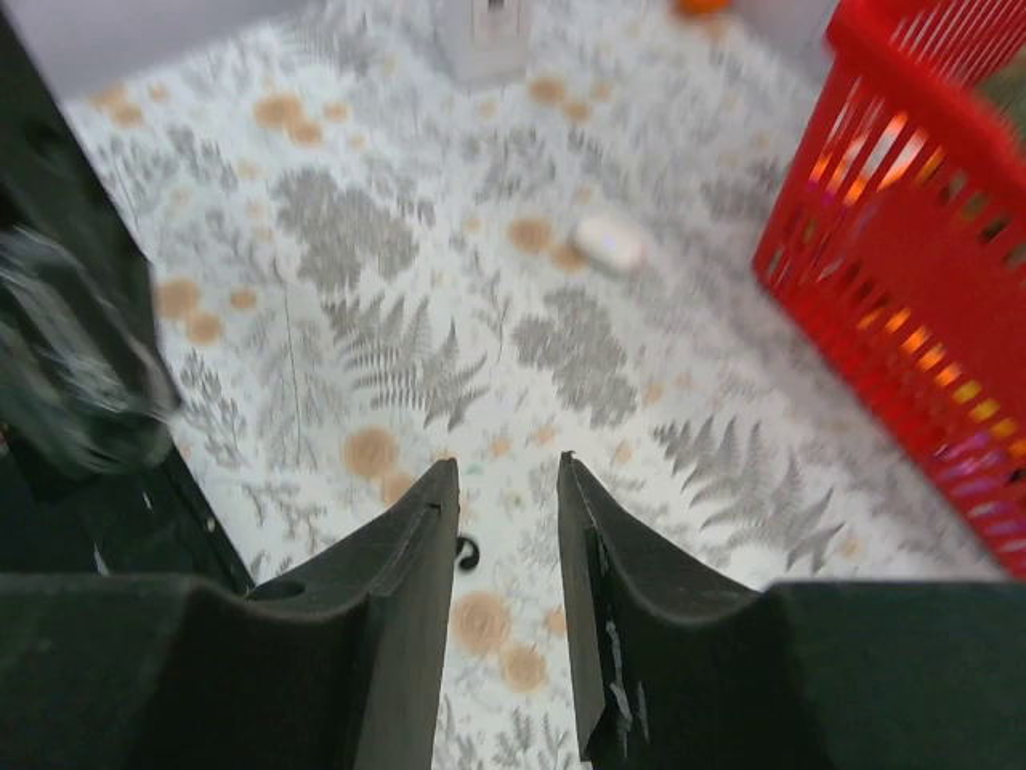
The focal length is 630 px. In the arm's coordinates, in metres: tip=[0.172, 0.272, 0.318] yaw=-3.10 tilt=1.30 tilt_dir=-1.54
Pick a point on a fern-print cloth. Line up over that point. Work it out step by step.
Fern-print cloth: pixel (379, 303)
Where the gripper would land: (496, 608)
Error right in the image ≈ -0.101 m
Error up in the image ≈ 0.239 m
Image right, in the arm's axes = (cos(yaw), sin(yaw)) = (cos(-3.10), sin(-3.10)) = (-0.999, -0.042)
Image up, in the arm's axes = (-sin(yaw), cos(yaw)) = (0.042, -0.999)
Move = error right × image right + error up × image up = -0.101 × (-0.999, -0.042) + 0.239 × (0.042, -0.999) = (0.111, -0.235) m
Target = tip + move = (0.172, 0.272) + (0.111, -0.235) = (0.283, 0.037) m
Distance to move = √(0.111² + (-0.235)²) = 0.260 m
Already lined up (within 0.02 m)? 0.260 ≥ 0.02, so no
